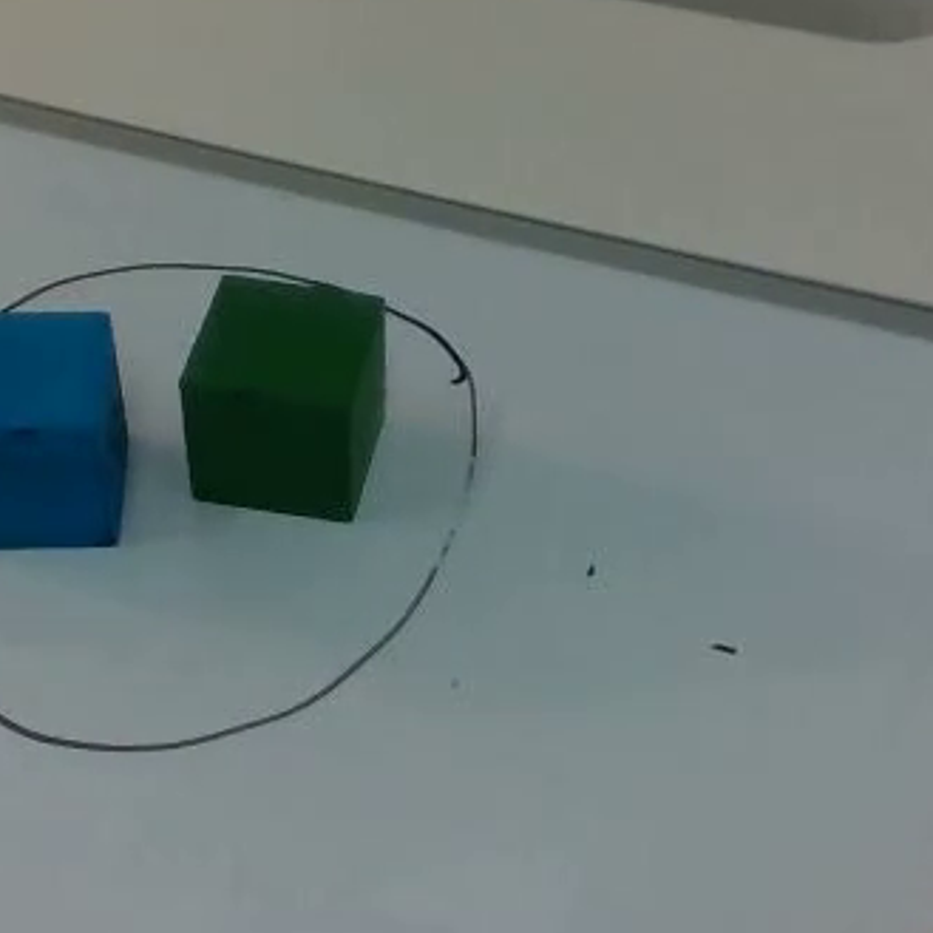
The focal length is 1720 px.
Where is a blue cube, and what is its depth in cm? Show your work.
Position in the image: (24, 412)
Edge pixels: (22, 313), (22, 545)
Size in the image = 545 − 313 = 232 px
Actual size ≈ 6.6 cm
Distance from the camera = focal length × actual size ÷ size in the image = 1720 × 6.6 ÷ 232 = 48.9 cm
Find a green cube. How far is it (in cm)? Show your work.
Position in the image: (282, 384)
Edge pixels: (267, 507), (298, 288)
Size in the image = √((298 − 267)² + (507 − 288)²) = 221 px
Actual size ≈ 6.4 cm
Distance from the camera = focal length × actual size ÷ size in the image = 1720 × 6.4 ÷ 221 = 49.8 cm
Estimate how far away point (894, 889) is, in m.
0.43
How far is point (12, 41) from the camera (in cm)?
69.7
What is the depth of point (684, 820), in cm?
43.9
